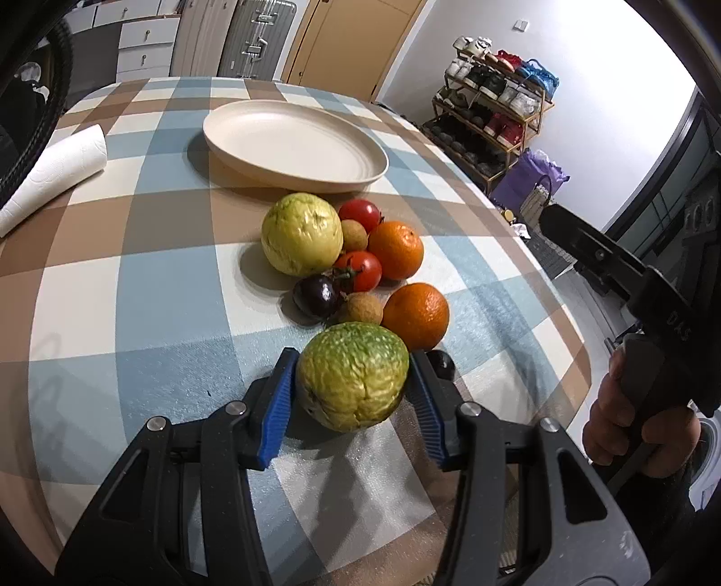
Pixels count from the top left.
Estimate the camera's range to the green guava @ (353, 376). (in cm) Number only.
9.5
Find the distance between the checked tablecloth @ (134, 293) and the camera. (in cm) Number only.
11.7
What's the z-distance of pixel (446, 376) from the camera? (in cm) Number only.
14.0
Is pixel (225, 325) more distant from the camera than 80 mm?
Yes.
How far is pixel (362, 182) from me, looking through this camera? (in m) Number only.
0.219
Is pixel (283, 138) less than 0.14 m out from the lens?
No.
